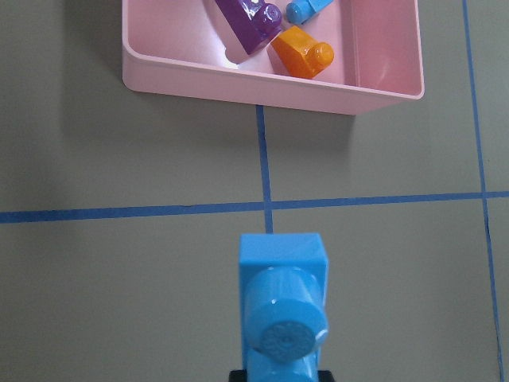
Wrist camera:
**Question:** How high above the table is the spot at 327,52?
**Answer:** Roughly 2.2in.

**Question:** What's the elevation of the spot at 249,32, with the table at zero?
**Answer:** Roughly 1.1in.

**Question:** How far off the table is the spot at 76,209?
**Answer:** Roughly 0.0in.

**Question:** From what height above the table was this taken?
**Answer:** Roughly 15.3in.

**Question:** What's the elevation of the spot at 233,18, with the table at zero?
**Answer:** Roughly 0.7in.

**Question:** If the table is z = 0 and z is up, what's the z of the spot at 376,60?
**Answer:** Roughly 1.5in.

